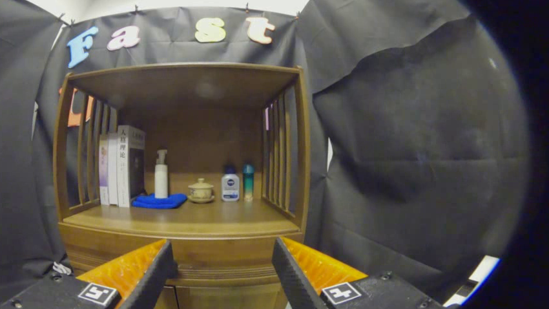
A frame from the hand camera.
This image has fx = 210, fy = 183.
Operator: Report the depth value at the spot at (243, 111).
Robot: 73.6 cm
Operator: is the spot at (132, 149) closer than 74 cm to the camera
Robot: yes
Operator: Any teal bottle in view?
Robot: yes
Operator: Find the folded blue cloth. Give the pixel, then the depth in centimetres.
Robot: (158, 202), 51.0 cm
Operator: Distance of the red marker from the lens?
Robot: not in this picture
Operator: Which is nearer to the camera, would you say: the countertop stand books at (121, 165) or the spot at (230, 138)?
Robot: the countertop stand books at (121, 165)
